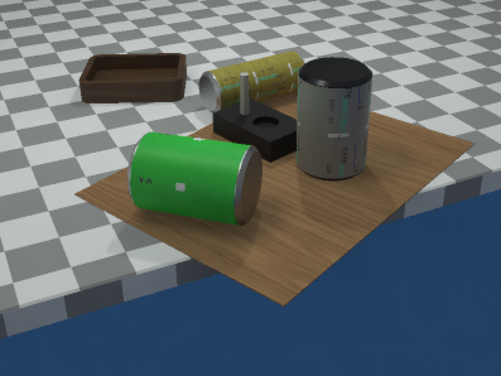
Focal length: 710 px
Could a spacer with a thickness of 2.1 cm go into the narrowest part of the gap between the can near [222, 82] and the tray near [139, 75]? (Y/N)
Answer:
Y
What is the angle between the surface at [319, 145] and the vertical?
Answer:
around 0 degrees
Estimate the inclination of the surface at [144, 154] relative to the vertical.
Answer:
around 55 degrees
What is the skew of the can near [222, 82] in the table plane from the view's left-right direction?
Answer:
around 32 degrees
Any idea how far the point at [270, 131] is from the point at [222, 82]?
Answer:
around 10.9 cm
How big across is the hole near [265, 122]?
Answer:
around 3.0 cm
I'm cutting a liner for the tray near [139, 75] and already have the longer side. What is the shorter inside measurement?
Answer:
around 8.7 cm
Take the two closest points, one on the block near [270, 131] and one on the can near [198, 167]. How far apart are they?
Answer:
around 7.4 cm
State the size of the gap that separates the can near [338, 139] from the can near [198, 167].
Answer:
around 6.4 cm
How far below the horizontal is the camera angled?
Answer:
around 32 degrees
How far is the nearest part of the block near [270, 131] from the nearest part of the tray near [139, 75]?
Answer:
around 10.2 cm
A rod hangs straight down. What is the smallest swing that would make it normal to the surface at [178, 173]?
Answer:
around 55 degrees
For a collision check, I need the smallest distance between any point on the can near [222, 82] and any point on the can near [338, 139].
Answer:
around 12.1 cm
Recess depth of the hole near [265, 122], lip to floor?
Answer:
around 0.7 cm
